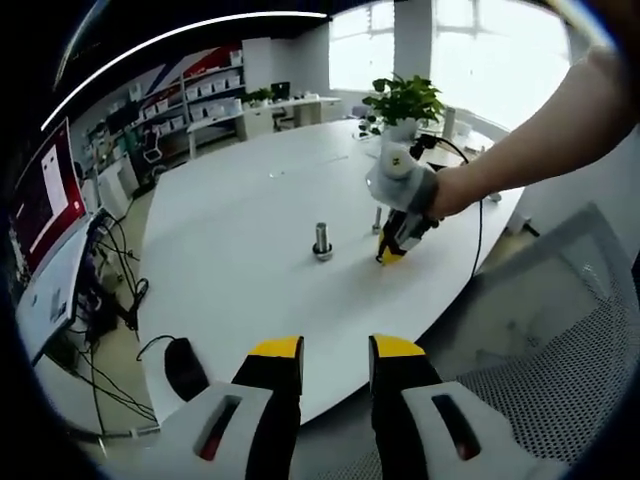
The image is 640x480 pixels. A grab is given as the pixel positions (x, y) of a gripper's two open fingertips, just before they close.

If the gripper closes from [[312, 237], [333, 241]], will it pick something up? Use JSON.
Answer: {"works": true}

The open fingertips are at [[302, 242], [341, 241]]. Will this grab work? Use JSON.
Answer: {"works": true}

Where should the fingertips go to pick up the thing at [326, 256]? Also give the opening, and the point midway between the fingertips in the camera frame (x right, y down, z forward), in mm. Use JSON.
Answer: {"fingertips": [[305, 245], [339, 238]], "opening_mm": 59, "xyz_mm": [-18, -3, 356]}

